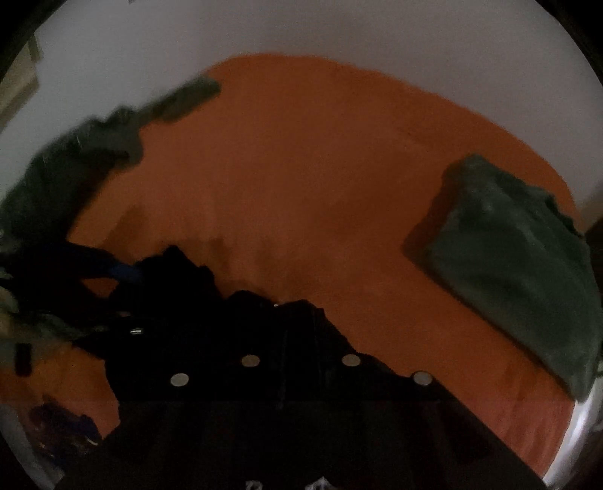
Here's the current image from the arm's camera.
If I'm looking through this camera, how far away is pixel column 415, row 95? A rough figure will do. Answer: About 47 cm.
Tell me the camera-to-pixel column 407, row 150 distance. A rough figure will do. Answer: About 37 cm.
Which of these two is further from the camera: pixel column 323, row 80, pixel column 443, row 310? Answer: Pixel column 323, row 80.
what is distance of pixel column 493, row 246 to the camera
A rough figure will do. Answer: About 23 cm.
